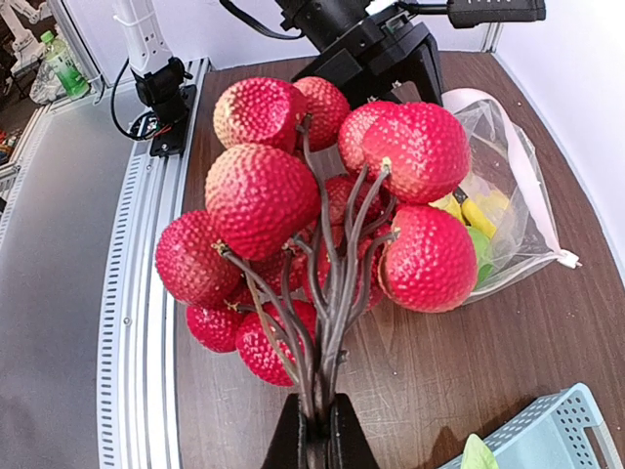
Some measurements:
Pixel (442, 188) is at a depth of 4.0 in.
Along the camera's viewing axis, pixel (396, 443) is 12.7 in out.
Between pixel (545, 361) and pixel (300, 454), the lens is nearest to pixel (300, 454).
The depth at pixel (541, 425) is 12.1 in.
From pixel (541, 425) to pixel (578, 347) it is 5.0 in.
